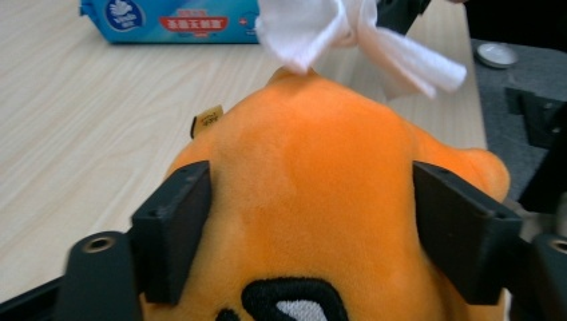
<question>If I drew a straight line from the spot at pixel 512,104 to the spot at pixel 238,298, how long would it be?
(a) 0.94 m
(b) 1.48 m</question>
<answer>b</answer>
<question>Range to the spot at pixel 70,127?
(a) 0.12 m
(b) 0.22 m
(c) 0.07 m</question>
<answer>b</answer>
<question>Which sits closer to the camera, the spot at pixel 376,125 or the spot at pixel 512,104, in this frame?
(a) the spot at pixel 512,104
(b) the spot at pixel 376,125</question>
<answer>b</answer>
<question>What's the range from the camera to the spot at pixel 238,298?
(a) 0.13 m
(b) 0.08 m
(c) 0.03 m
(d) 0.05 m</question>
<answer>b</answer>
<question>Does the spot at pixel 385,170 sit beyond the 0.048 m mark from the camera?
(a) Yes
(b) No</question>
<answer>a</answer>
